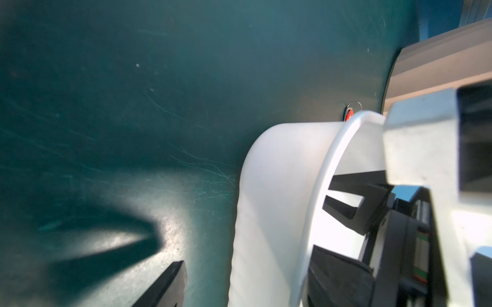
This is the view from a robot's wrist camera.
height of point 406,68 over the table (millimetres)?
About 21 millimeters
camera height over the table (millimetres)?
About 92 millimeters
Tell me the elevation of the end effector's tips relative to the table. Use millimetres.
About 36 millimeters
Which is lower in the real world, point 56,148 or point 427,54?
Point 56,148
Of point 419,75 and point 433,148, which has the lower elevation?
Point 419,75
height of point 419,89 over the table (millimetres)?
About 47 millimeters
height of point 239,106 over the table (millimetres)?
About 0 millimeters
